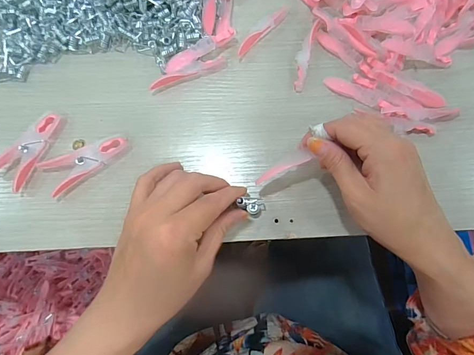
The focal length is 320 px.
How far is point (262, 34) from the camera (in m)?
0.331
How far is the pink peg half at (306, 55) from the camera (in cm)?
32.5
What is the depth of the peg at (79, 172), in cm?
29.5
